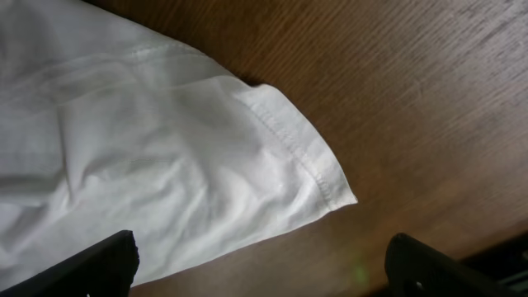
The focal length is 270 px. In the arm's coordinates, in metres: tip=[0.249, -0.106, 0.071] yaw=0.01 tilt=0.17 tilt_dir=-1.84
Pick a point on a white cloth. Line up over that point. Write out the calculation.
White cloth: pixel (167, 153)
Spot straight below the gripper: (268, 136)
Gap right in the image ≈ -0.062 m
Gap up in the image ≈ -0.013 m
Image right, in the arm's axes = (cos(yaw), sin(yaw)) = (cos(0.01), sin(0.01)) = (1.000, 0.010)
Image up, in the arm's axes = (-sin(yaw), cos(yaw)) = (-0.010, 1.000)
Move = gap right × image right + gap up × image up = -0.062 × (1.000, 0.010) + (-0.013) × (-0.010, 1.000) = (-0.062, -0.014) m
Goal = tip + move = (0.249, -0.106) + (-0.062, -0.014) = (0.187, -0.120) m
Distance to move = √((-0.062)² + (-0.014)²) = 0.064 m
Lined up to begin with (within 0.02 m)? 0.064 ≥ 0.02, so no
